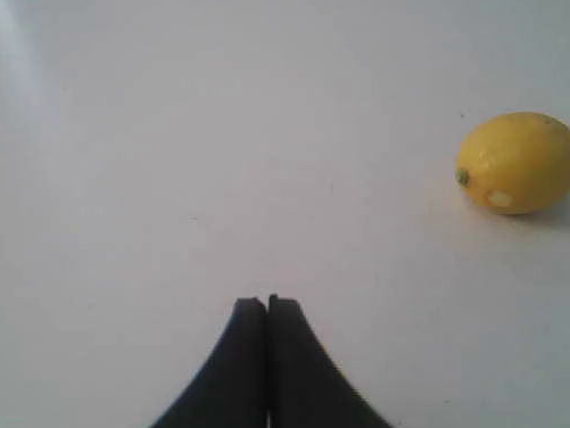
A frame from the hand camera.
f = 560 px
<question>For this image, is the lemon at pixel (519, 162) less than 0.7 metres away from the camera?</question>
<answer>Yes.</answer>
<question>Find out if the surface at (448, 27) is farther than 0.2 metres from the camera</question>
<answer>Yes.</answer>
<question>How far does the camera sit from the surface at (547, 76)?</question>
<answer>About 0.435 metres from the camera.</answer>
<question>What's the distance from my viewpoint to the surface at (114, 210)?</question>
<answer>It's 0.331 metres away.</answer>
